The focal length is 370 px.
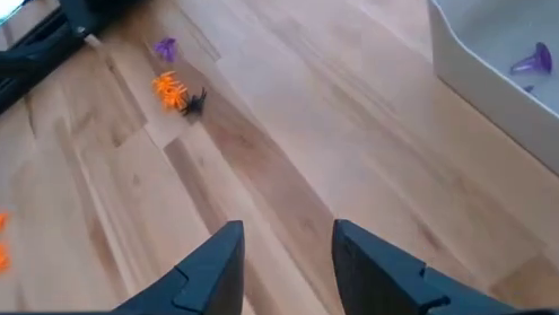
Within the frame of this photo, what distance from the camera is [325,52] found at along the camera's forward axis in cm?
33.3

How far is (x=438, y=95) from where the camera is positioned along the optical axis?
0.933 ft

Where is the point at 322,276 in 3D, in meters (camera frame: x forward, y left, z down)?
(0.255, -0.030, 0.083)

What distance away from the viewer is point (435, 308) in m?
0.06

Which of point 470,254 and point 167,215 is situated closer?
point 470,254

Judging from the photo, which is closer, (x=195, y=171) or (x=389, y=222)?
(x=389, y=222)

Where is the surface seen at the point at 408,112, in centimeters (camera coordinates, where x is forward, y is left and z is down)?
(28.6, -9.7, -3.4)

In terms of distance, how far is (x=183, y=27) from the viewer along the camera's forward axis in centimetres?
40.7

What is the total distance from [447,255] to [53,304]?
329 mm

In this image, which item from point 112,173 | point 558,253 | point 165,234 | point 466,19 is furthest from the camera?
point 112,173

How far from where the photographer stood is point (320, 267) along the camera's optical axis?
0.26 meters

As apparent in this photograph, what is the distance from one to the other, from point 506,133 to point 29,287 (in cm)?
42.2

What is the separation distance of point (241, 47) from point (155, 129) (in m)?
0.12

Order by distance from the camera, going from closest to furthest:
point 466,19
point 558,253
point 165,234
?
1. point 558,253
2. point 466,19
3. point 165,234

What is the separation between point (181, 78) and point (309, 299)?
9.88 inches

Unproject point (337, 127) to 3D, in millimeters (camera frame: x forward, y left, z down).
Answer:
(299, -46, -24)

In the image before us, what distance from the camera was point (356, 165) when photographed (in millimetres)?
282

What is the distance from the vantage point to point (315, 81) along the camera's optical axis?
0.32m

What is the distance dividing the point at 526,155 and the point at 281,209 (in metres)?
0.17

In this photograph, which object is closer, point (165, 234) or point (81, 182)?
point (165, 234)

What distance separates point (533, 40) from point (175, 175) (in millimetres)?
298

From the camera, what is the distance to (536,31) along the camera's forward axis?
27.5cm

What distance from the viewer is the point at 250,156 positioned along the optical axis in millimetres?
313
